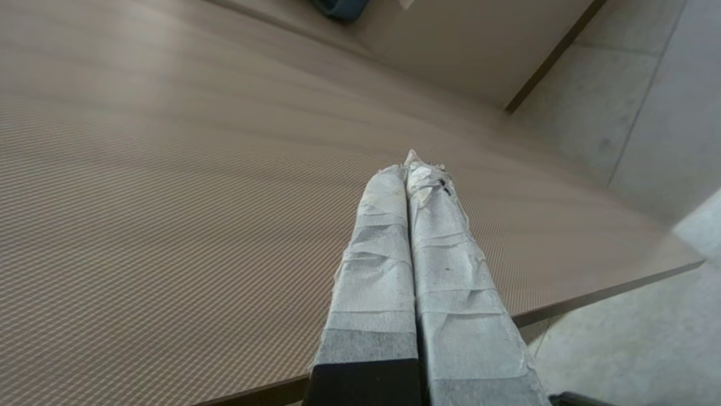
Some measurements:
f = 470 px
From where the picture was taken, point (673, 311) is about 73.6 centimeters away.
The picture puts point (147, 245) at a depth of 15.0 centimeters.
From point (283, 46) to point (396, 68) it is 25.5 centimeters.
The difference in camera distance, point (679, 191) minus point (346, 53), is 14.7 centimeters.
